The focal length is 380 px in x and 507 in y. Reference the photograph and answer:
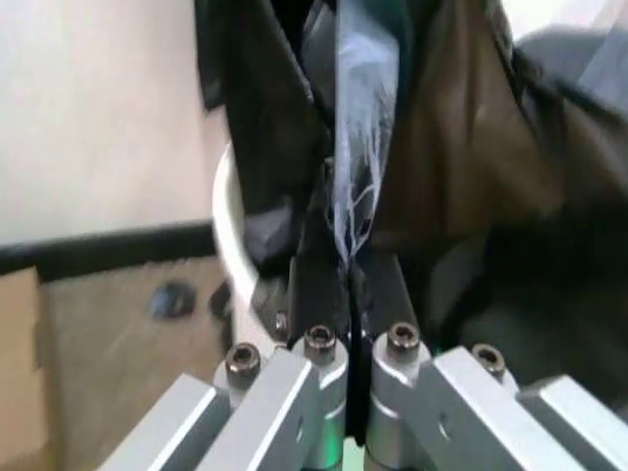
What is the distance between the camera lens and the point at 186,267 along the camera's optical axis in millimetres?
553

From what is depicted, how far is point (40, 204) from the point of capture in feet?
1.474

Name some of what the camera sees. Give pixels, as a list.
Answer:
- bag [363,132]

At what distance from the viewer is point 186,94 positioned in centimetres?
44.8

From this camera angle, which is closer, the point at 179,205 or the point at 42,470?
the point at 42,470

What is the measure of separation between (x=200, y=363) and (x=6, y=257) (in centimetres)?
26.7

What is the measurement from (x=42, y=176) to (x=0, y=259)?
111 mm

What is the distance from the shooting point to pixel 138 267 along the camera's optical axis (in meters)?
0.536

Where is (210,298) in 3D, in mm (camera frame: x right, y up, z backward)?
(-145, -66, -529)

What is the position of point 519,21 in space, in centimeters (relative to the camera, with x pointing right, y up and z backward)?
(30.1, 23.4, -56.1)

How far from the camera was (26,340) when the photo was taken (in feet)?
1.279

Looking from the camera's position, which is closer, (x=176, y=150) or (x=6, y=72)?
(x=6, y=72)

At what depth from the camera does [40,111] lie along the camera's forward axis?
401mm

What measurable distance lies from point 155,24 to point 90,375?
30.9 cm

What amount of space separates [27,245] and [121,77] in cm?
21.4

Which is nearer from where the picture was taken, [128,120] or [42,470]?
[42,470]

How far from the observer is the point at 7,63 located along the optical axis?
37.0 centimetres

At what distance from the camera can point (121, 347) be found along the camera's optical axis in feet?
1.524
